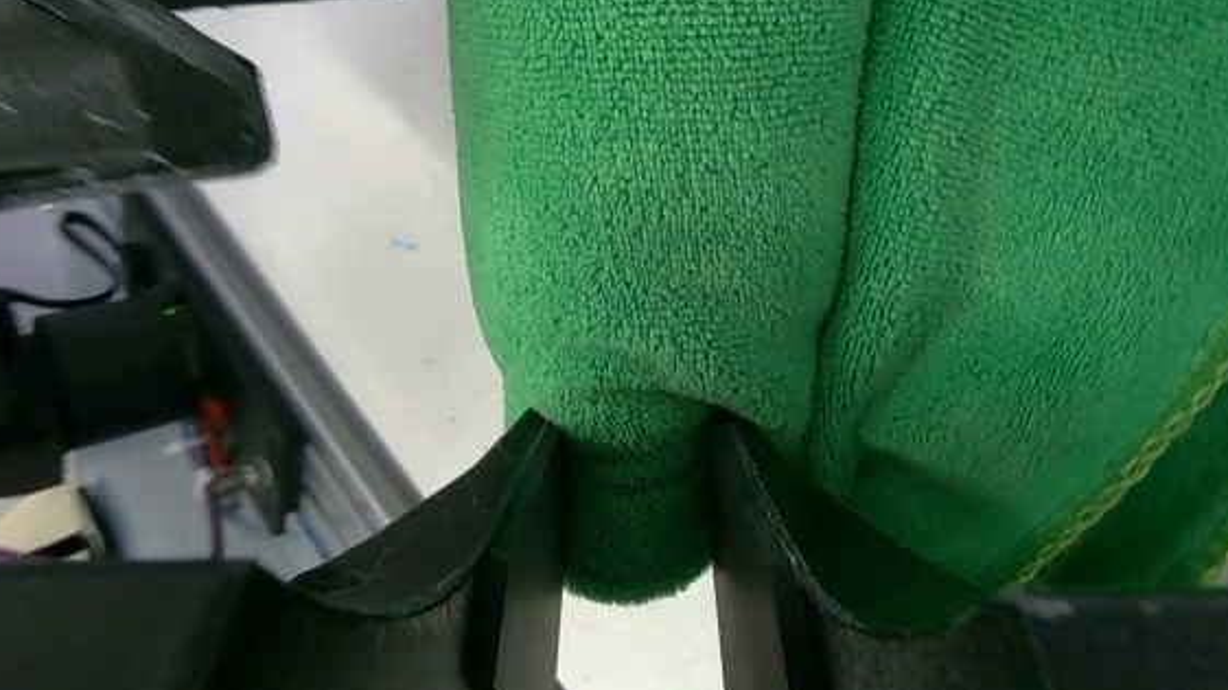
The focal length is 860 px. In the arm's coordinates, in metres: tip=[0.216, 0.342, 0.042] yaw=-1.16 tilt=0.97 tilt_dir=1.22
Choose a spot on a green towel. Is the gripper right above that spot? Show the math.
Green towel: at (896, 106)
Spot straight below the gripper: (755, 377)
Gap right in the image ≈ 0.037 m
Gap up in the image ≈ 0.054 m
Image right, in the arm's axes = (cos(yaw), sin(yaw)) = (cos(-1.16), sin(-1.16)) = (0.399, -0.917)
Image up, in the arm's axes = (-sin(yaw), cos(yaw)) = (0.917, 0.399)
Move = gap right * image right + gap up * image up = 0.037 * (0.399, -0.917) + 0.054 * (0.917, 0.399) = (0.064, -0.012) m
Goal = tip + move = (0.216, 0.342) + (0.064, -0.012) = (0.280, 0.330) m
Length of the move = sqrt(0.064^2 + (-0.012)^2) = 0.065 m
Lined up (within 0.02 m)? 0.065 >= 0.02, so no
